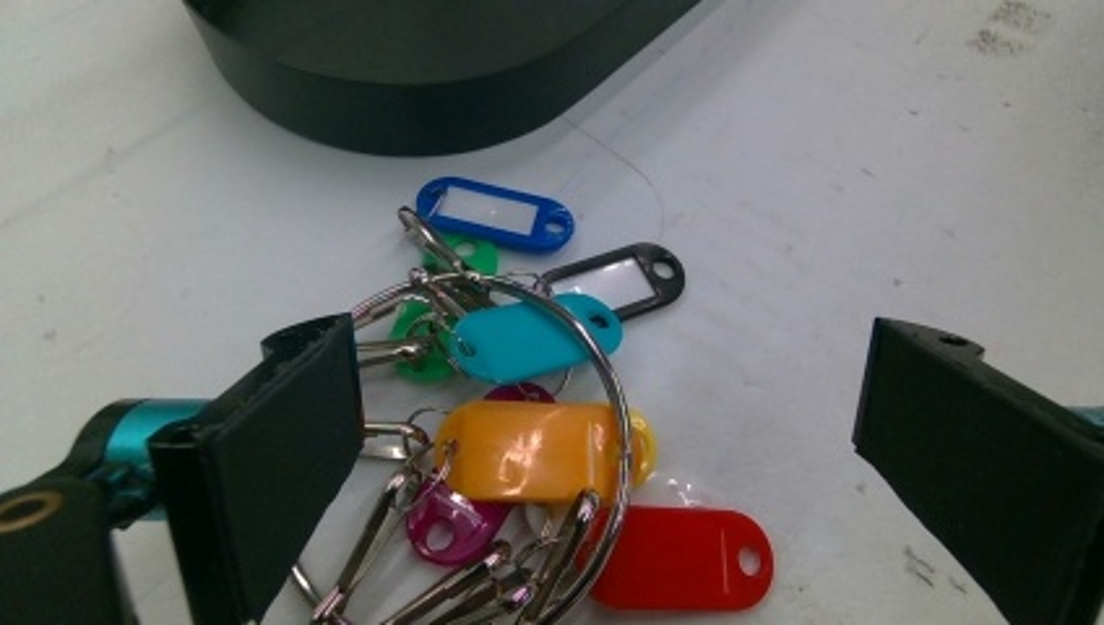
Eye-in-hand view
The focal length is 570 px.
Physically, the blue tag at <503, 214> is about 1.9 in in length.
